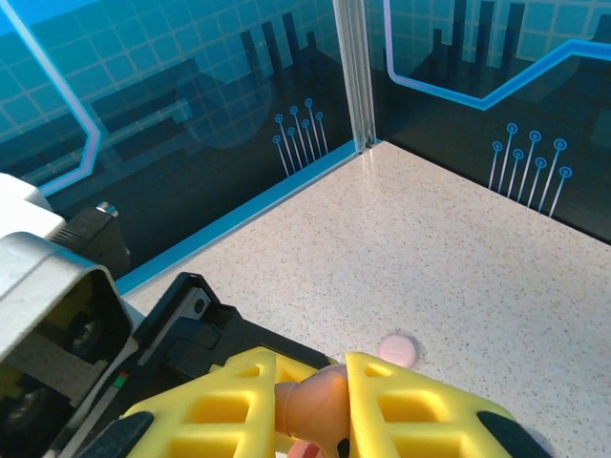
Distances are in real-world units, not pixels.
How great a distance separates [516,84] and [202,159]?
529 millimetres

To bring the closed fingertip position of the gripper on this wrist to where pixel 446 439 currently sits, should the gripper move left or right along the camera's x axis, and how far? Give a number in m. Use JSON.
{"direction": "right", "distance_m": 0.020}

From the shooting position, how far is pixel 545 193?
1.911 ft

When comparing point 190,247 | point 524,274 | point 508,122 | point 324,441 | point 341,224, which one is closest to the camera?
point 324,441

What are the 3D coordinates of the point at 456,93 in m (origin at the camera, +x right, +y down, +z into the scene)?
(0.252, -0.235, 0.624)

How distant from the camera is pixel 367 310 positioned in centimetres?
54.4

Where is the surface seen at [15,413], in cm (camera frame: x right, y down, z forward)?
(-6.6, 4.1, 8.5)

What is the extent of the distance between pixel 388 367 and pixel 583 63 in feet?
1.783

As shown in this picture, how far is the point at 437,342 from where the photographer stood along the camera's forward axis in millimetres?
489

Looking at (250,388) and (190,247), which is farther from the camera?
(190,247)

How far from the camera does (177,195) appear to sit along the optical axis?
0.705 m

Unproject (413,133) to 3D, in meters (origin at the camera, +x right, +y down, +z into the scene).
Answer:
(0.219, -0.204, 0.763)

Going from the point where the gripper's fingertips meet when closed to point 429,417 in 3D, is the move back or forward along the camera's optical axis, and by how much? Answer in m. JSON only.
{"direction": "back", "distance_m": 0.023}

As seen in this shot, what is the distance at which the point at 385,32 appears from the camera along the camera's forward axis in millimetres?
683

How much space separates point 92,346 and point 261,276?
0.534 meters

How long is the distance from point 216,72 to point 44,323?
24.96 inches

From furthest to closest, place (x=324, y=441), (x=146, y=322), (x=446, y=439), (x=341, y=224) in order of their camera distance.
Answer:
(x=341, y=224), (x=146, y=322), (x=324, y=441), (x=446, y=439)

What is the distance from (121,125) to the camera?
592mm

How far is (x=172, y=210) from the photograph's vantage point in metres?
0.715

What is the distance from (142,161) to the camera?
63.9 cm

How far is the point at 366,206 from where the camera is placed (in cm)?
70.2

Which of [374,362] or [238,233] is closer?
[374,362]

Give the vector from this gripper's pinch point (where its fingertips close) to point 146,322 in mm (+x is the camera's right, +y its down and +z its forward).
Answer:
(-63, -1, 49)

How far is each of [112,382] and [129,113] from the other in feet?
1.846

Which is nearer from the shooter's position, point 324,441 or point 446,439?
point 446,439

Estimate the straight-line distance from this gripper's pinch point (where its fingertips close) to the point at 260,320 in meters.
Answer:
0.495

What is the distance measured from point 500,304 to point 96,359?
0.519m
